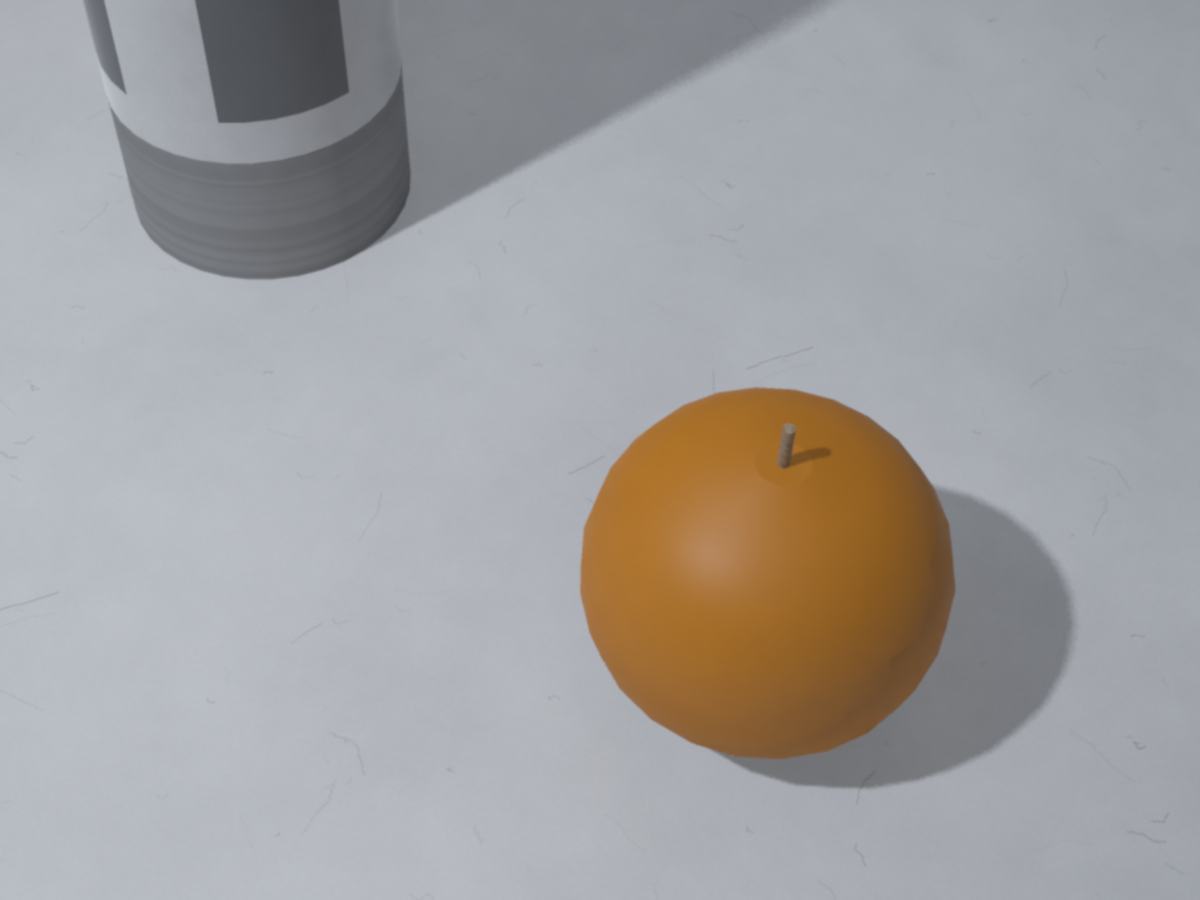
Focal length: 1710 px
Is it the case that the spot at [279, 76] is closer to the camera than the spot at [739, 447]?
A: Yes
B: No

B

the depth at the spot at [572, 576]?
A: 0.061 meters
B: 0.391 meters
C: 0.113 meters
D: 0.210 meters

B

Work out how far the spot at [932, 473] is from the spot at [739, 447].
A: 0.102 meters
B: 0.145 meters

A

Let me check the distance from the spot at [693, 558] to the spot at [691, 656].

0.019 meters

